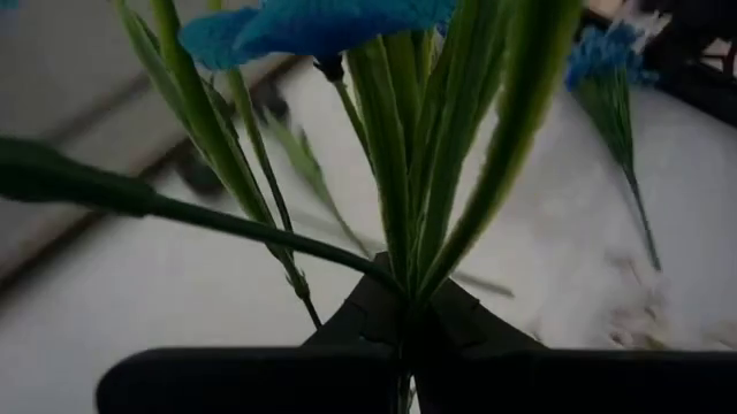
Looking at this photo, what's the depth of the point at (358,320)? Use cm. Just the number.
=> 6.7
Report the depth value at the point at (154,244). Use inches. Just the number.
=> 13.6
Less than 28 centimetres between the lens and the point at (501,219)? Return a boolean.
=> false
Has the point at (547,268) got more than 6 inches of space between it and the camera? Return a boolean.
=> true
